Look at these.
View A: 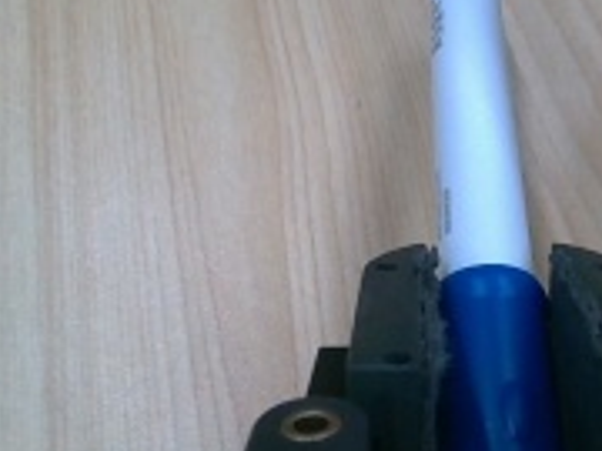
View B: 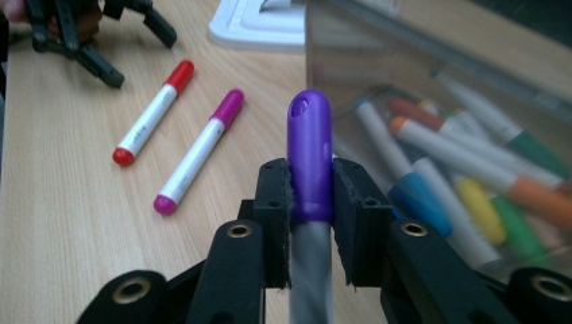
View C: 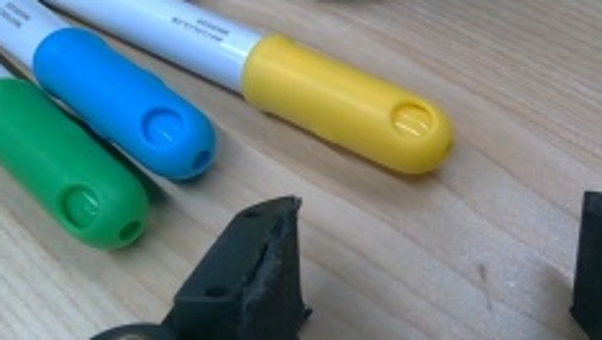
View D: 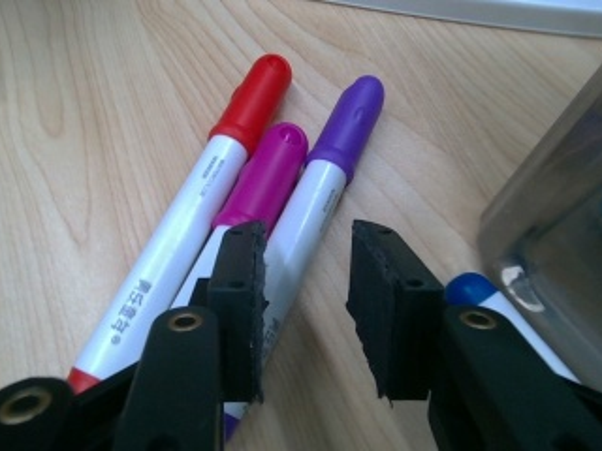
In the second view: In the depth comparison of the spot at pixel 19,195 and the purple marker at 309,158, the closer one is the purple marker at 309,158.
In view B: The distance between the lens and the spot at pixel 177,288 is 62 millimetres.
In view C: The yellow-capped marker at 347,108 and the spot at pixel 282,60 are 19 millimetres apart.
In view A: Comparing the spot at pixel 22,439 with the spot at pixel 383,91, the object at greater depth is the spot at pixel 383,91.
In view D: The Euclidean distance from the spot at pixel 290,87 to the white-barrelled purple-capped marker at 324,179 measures 58 millimetres.
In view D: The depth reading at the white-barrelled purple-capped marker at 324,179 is 131 millimetres.
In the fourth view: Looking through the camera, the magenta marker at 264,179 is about 128 millimetres away.
